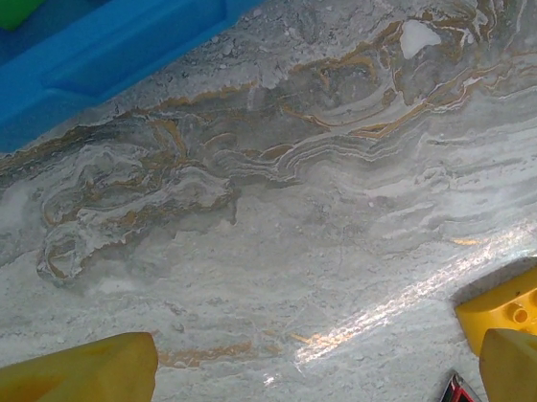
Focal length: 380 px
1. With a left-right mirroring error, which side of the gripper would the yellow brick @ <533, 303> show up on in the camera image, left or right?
left
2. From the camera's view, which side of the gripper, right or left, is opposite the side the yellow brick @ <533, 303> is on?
left
